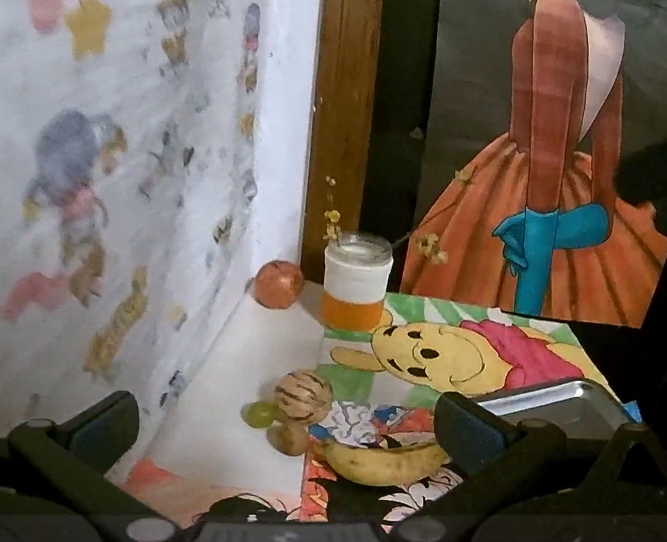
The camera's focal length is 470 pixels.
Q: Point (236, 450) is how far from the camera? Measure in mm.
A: 351
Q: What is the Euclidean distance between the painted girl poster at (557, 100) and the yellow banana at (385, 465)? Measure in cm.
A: 70
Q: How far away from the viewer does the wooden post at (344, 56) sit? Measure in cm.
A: 54
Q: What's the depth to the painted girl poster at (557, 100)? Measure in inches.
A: 29
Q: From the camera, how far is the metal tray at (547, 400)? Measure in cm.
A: 44
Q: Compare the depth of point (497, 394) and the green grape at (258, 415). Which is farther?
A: point (497, 394)
